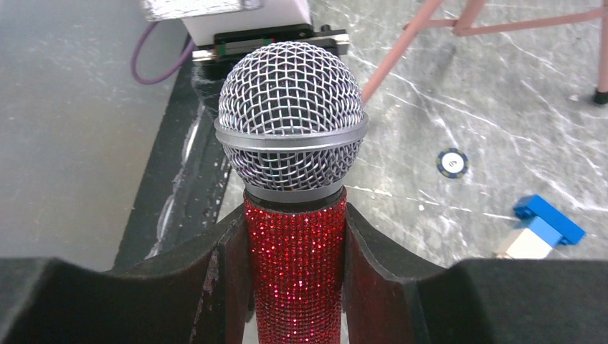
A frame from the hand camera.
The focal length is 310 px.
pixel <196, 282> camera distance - 7.1 cm
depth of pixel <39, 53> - 49.7 cm
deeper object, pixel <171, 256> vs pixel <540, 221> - pixel <540, 221>
